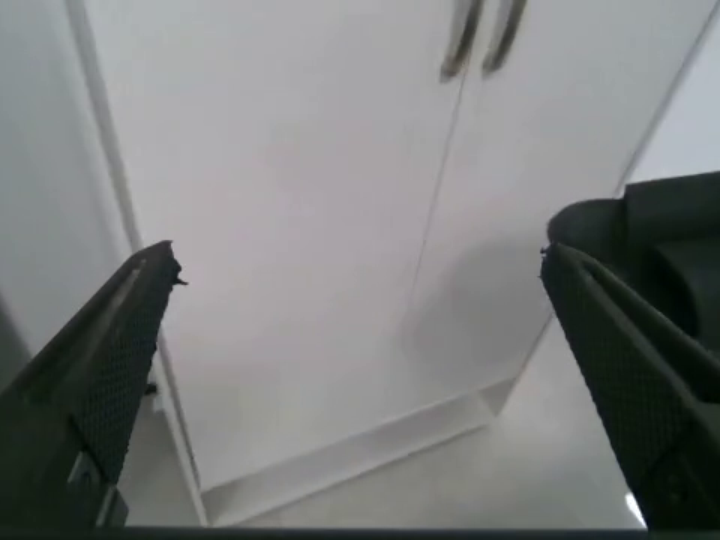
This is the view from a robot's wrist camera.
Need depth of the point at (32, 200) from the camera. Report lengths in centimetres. 58.7
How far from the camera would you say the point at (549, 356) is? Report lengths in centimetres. 107.1
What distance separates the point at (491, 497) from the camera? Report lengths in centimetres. 83.8
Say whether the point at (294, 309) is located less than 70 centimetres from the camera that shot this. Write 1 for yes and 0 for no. 1
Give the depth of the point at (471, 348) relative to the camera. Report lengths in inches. 29.0
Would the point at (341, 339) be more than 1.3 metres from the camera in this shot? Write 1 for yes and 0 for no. 0
